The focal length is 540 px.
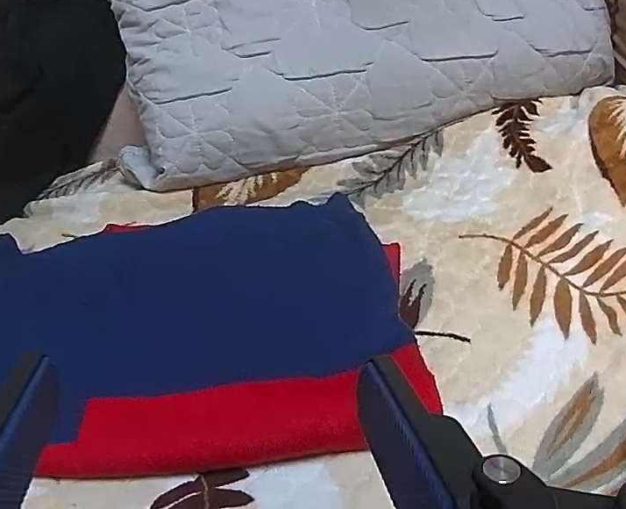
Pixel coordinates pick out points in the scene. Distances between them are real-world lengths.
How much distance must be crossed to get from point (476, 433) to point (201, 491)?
0.517ft

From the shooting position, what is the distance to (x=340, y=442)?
284 mm

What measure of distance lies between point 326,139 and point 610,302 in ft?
1.036

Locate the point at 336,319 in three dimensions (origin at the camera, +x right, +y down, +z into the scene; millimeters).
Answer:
(15, 42, 345)

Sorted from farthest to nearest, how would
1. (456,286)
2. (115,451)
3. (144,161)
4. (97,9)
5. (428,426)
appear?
(97,9)
(144,161)
(456,286)
(115,451)
(428,426)

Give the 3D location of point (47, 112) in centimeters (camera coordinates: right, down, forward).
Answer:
(-34.0, -18.4, 62.1)

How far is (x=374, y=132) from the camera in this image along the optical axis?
1.761 feet

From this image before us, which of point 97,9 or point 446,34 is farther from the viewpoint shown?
point 97,9

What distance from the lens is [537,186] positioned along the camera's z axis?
452 millimetres

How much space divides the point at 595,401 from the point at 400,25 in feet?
1.348

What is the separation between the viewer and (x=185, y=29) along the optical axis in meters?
0.538

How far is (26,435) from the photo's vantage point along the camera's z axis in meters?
0.089

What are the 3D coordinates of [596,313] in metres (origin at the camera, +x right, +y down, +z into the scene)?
(0.197, 0.042, 0.332)

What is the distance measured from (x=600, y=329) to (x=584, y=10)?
1.337ft

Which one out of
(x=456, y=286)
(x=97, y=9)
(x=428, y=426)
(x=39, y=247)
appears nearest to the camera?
(x=428, y=426)

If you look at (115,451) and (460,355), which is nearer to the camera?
(115,451)

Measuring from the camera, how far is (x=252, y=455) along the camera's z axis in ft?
0.924

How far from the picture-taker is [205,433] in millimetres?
287

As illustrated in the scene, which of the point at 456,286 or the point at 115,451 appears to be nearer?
the point at 115,451

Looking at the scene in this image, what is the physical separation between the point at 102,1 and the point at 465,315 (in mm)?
628

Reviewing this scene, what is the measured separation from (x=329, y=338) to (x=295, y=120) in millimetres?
263

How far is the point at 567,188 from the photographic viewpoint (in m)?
0.438

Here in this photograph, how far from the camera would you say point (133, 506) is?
0.904 feet
